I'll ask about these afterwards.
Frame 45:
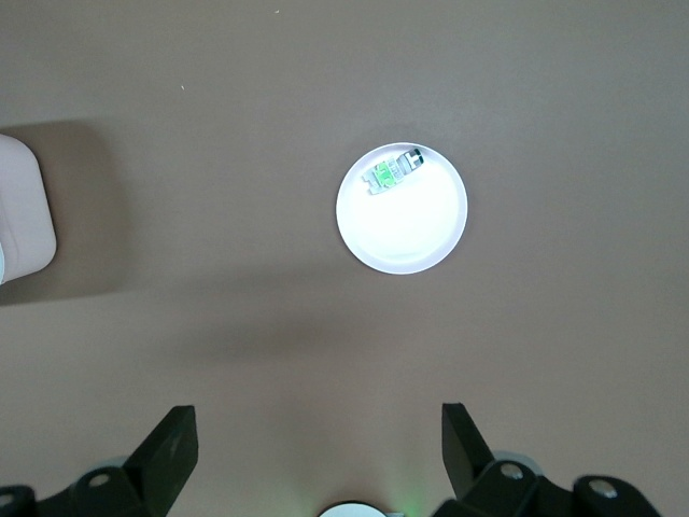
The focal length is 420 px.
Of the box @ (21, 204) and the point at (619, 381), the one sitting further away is the point at (619, 381).
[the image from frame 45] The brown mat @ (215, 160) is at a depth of 0.599 m.
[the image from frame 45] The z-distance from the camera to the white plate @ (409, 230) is 0.605 m.
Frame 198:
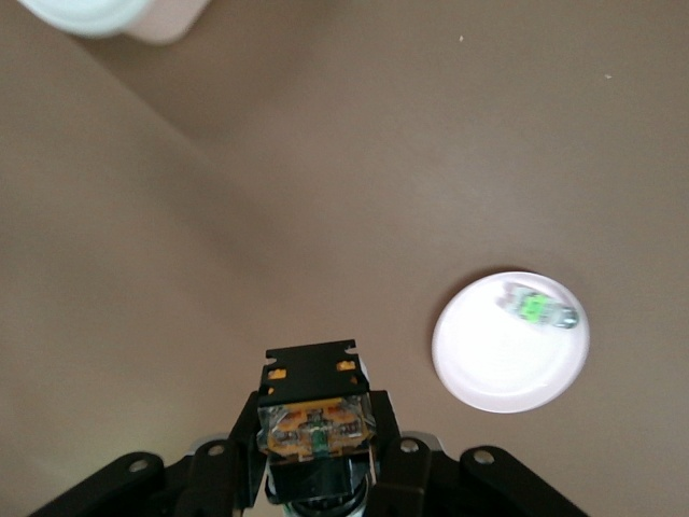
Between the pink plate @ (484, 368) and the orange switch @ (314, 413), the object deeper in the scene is the pink plate.
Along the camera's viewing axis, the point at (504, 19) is 0.443 m out.
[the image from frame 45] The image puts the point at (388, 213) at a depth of 0.603 m.
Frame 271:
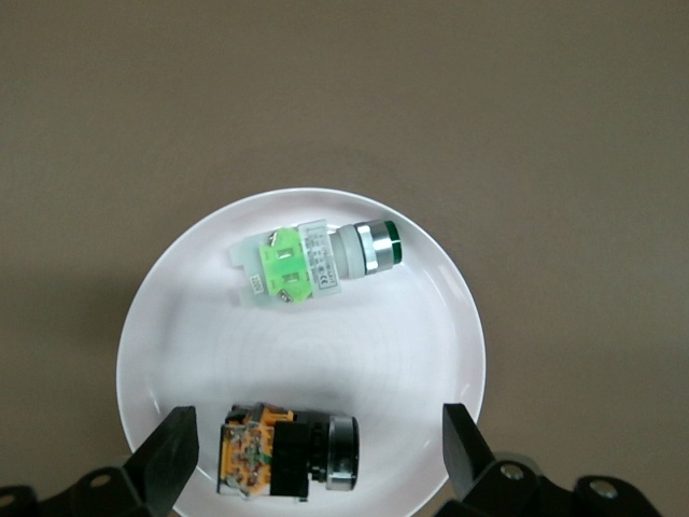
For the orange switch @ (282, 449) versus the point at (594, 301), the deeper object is the point at (594, 301).
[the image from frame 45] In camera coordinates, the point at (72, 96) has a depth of 0.589 m.
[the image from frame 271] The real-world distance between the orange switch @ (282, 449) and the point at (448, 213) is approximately 0.153 m.
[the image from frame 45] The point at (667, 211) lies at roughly 0.596 m from the camera.
